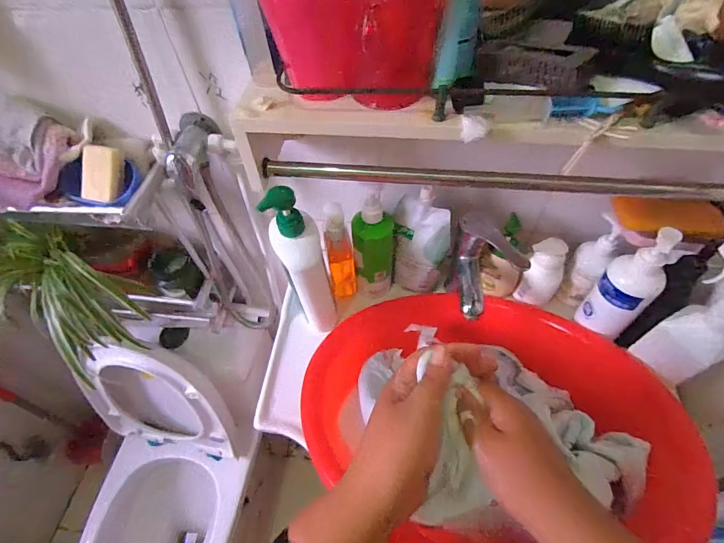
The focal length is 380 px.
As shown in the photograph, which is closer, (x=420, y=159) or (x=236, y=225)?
(x=420, y=159)

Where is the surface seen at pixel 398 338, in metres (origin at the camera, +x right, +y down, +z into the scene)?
(0.056, 0.103, 0.583)

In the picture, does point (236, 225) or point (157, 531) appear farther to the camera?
point (157, 531)

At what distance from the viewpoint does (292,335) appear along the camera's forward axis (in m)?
0.629

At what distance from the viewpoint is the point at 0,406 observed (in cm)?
96.8

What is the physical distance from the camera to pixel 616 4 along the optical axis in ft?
1.248

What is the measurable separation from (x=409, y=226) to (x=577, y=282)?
282mm

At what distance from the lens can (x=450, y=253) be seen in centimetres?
58.9

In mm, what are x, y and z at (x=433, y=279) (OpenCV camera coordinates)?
(120, 14, 642)

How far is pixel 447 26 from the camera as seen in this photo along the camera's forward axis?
33.4 cm

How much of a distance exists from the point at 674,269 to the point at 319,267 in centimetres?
46.0

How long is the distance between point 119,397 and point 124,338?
30.2cm

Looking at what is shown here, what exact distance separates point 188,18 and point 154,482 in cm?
106.6

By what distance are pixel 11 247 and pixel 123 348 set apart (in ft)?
0.764

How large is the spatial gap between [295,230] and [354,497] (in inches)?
12.60

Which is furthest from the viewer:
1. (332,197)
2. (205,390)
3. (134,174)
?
(205,390)

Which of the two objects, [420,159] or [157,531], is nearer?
[420,159]

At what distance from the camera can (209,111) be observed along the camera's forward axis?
1.630ft

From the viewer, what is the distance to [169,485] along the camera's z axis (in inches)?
39.78

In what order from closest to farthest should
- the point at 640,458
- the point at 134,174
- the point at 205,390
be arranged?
the point at 640,458
the point at 134,174
the point at 205,390

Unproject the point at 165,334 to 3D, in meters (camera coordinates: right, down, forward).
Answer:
(-0.446, 0.144, 0.840)

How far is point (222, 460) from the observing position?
0.915 metres

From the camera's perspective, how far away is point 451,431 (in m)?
0.298
